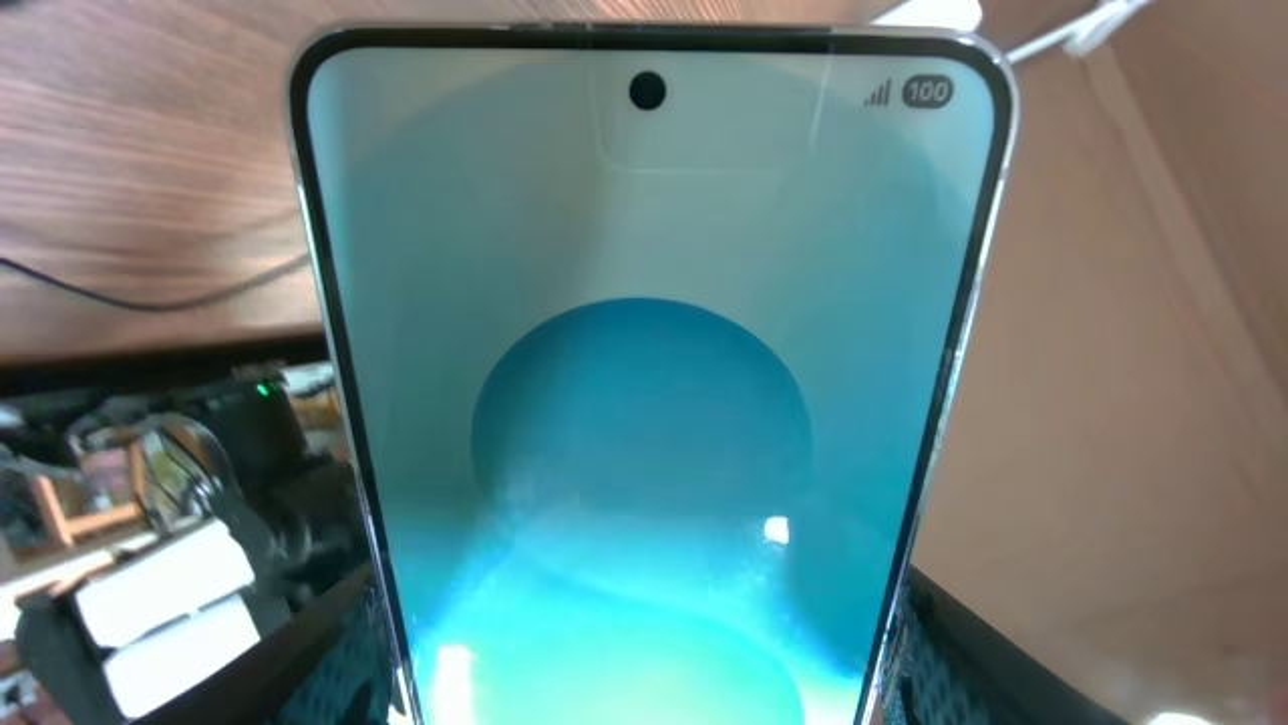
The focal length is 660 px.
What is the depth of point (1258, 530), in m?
0.728
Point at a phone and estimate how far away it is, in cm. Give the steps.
Location: (651, 220)
Endpoints: (339, 375), (954, 375)
Apparent size = 954 - 339 = 615 px
True size ≈ 6.9 cm
Distance = focal length × true size / apparent size = 660 × 6.9 / 615 = 7.4 cm
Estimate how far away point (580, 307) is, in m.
0.071
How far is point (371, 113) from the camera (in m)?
0.064
